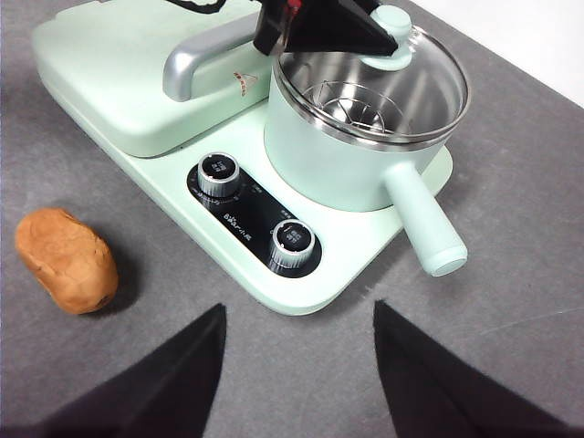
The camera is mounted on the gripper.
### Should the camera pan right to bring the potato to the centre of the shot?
no

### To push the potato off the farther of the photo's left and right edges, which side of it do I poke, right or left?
left

